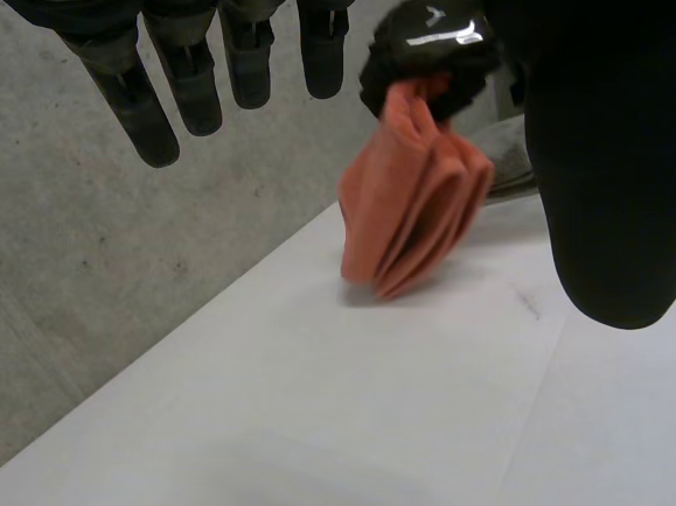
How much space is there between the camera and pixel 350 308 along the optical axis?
52.3 centimetres

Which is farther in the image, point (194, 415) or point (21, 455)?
point (21, 455)

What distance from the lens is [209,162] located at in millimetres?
757

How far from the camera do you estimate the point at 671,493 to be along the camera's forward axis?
222 millimetres

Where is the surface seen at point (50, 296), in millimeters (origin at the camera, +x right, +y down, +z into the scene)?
(-364, 55, 575)

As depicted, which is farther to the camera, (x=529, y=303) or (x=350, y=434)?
(x=529, y=303)

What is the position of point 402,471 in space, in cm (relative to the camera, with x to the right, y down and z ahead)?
(4.2, 14.3, 29.5)

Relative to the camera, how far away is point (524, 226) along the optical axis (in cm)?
53.2

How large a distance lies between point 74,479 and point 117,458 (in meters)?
0.047

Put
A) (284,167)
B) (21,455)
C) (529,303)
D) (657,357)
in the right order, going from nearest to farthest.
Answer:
(657,357) < (529,303) < (21,455) < (284,167)

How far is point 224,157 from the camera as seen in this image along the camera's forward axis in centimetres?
77.8

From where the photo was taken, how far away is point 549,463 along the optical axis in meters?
0.261

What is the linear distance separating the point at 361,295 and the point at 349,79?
65.9 centimetres

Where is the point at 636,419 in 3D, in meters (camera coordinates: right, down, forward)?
(0.176, 0.098, 0.265)

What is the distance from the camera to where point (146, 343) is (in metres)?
0.663

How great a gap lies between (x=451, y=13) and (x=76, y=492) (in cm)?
54.9

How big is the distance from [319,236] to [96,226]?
1.147 ft

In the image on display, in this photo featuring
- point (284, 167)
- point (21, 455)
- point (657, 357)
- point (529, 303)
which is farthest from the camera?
point (284, 167)

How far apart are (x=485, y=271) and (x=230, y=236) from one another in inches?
17.81

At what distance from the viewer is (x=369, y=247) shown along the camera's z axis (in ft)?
1.495

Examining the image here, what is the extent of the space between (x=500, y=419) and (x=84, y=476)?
0.391m

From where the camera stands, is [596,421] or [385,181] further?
[385,181]

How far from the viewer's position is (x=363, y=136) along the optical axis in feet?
3.476
